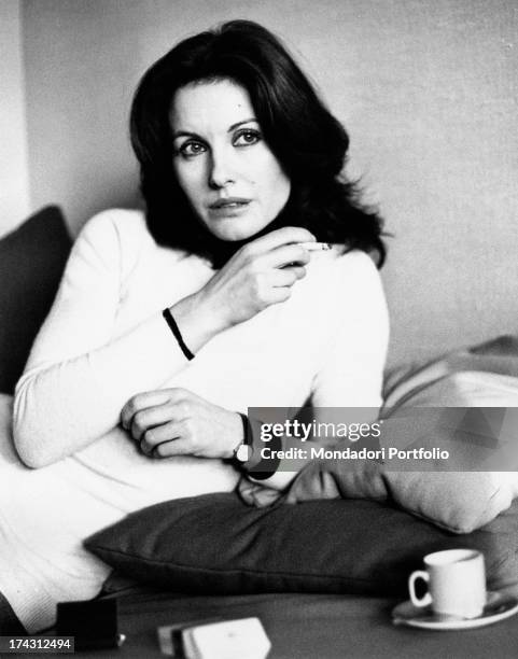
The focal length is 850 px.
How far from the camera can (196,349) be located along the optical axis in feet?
3.41

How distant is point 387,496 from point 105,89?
3.34ft

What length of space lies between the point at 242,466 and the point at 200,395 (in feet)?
0.37

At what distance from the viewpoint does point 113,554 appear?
3.32 feet

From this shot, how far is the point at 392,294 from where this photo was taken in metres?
1.41

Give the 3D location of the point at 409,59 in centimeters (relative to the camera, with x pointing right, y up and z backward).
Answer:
(24, 43, -134)

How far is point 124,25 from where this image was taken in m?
1.58

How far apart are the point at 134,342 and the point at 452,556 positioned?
0.44 meters

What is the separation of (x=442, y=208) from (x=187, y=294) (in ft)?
1.42

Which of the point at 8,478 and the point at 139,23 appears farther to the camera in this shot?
the point at 139,23

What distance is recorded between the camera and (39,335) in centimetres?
110

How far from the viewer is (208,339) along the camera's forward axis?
104 cm

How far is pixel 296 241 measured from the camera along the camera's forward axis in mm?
1084

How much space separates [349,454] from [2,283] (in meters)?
0.64

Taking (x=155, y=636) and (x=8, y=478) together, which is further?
(x=8, y=478)

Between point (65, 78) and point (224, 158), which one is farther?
point (65, 78)

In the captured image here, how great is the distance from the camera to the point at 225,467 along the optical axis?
115cm

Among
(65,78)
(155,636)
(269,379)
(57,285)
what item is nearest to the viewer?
(155,636)

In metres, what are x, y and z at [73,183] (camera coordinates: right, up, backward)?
(-0.37, 0.29, -1.70)

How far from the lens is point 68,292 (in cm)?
114

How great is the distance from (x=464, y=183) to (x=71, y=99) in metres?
0.81

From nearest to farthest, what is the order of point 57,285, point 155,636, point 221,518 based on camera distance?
point 155,636 → point 221,518 → point 57,285

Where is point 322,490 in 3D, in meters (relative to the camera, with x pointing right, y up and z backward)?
(0.08, -0.20, -1.04)
